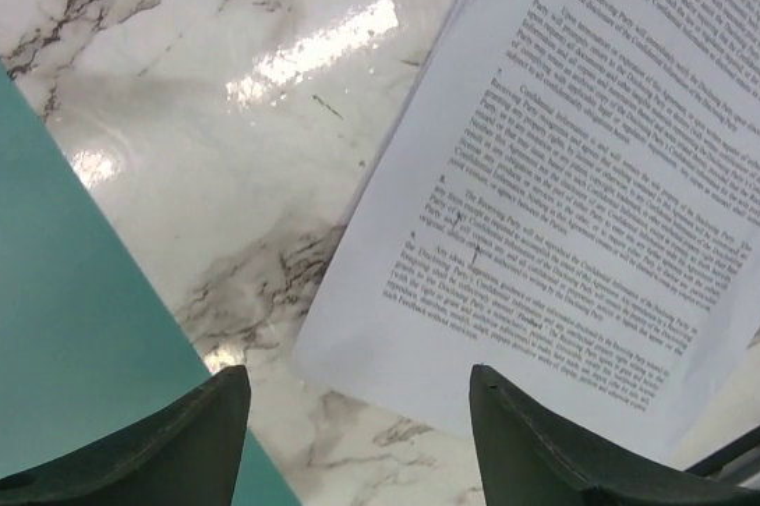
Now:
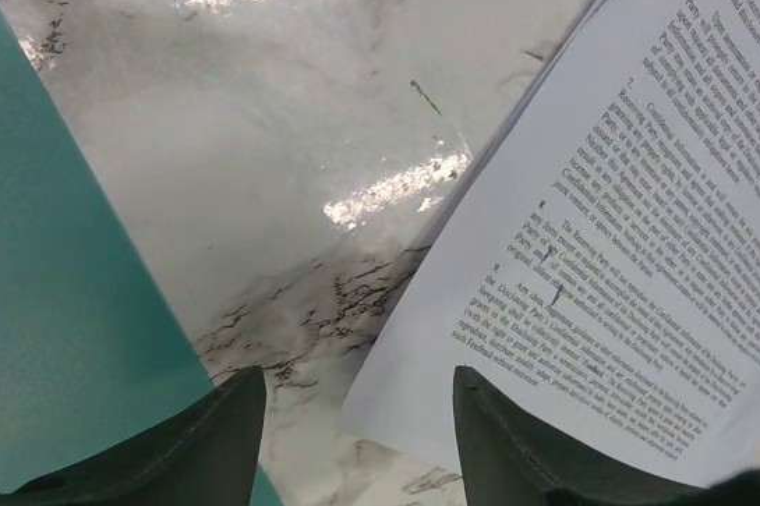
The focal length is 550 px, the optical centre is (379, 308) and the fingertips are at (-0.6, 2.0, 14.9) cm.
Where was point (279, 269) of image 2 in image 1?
[233, 251]
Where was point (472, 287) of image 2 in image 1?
[394, 253]
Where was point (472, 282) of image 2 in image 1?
[393, 248]
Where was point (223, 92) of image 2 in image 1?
[172, 122]
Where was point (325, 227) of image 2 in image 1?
[264, 215]
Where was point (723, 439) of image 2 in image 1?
[687, 386]
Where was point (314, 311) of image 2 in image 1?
[266, 283]
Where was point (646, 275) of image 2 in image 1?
[560, 232]
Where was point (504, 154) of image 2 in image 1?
[400, 142]
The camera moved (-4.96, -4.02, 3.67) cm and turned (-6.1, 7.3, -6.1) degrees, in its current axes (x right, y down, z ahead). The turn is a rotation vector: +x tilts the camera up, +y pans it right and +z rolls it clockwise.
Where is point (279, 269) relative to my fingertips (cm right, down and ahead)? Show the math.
In image 1: (233, 251)
Lens distortion: small
With the camera's turn undone = (233, 251) rotated by (6.1, -7.3, 6.1) degrees = (162, 167)
Disparity in x = 162 - 279 = -117 px
Pixels from centre = 162 - 379 = -217 px
Depth = (focal length · move right - pixels from centre · move ahead) / disparity = (550 · (-4.96) - (-217) · 3.67) / (-117) = (-2728 - (-796.39)) / (-117) = -1931.61 / (-117) = 16.5 cm
Right of the camera = (x - centre x) · depth / focal length = (279 - 379) · 16.5 / 550 = -3.0 cm
Down from the camera = (y - centre y) · depth / focal length = (269 - 308) · 16.5 / 550 = -1.2 cm
Offset = (right, down, depth) - fingertips = (-3.0, -1.2, 16.5) - (-0.6, 2.0, 14.9) = (-2.4, -3.2, 1.6) cm
Between the fingers? no
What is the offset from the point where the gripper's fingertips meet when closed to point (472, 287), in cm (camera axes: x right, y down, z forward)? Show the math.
In image 1: (394, 253)
Lens distortion: small
With the camera's turn undone = (394, 253) rotated by (6.1, -7.3, 6.1) degrees = (333, 191)
Disparity in x = 333 - 472 = -139 px
Pixels from centre = 333 - 379 = -46 px
Depth = (focal length · move right - pixels from centre · move ahead) / disparity = (550 · (-4.96) - (-46) · 3.67) / (-139) = (-2728 - (-168.82)) / (-139) = -2559.18 / (-139) = 18.4 cm
Right of the camera = (x - centre x) · depth / focal length = (472 - 379) · 18.4 / 550 = 3.1 cm
Down from the camera = (y - centre y) · depth / focal length = (287 - 308) · 18.4 / 550 = -0.7 cm
Offset = (right, down, depth) - fingertips = (3.1, -0.7, 18.4) - (-0.6, 2.0, 14.9) = (3.7, -2.7, 3.5) cm
Between the fingers? no
